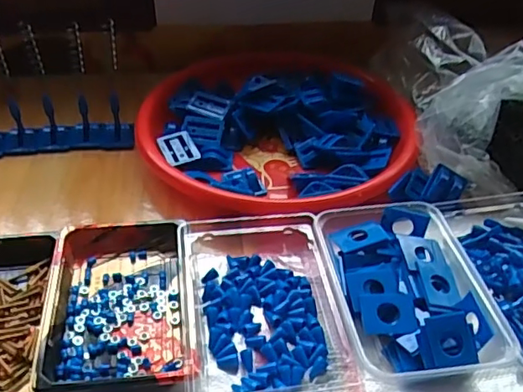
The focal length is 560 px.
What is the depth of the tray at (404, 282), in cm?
44.3
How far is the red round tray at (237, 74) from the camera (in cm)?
61.0
